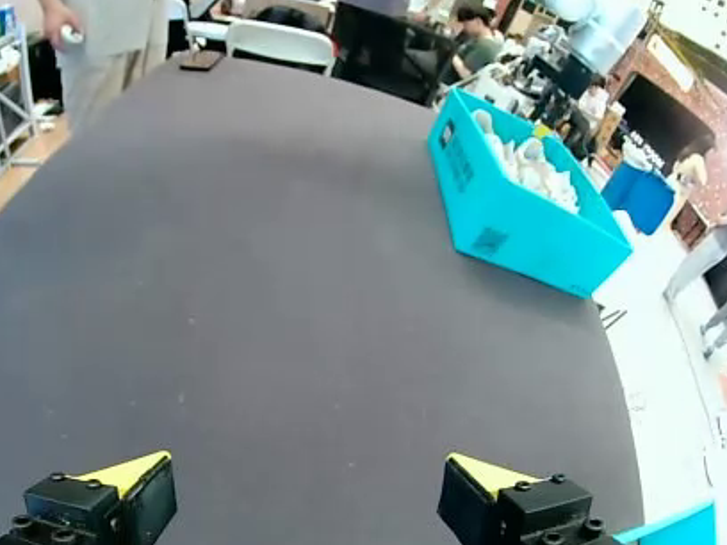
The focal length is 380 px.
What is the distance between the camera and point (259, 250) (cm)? 41.8 centimeters
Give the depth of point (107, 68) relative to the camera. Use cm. 74.9 centimeters
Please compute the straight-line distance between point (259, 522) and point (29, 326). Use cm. 29.1 centimeters
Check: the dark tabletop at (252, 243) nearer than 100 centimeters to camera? yep
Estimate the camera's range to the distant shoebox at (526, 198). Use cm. 46.7 centimeters
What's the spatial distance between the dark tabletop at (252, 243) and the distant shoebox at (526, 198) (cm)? 35.8 centimeters
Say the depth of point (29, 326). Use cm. 25.6 centimeters
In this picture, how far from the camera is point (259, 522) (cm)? 23.4 centimeters
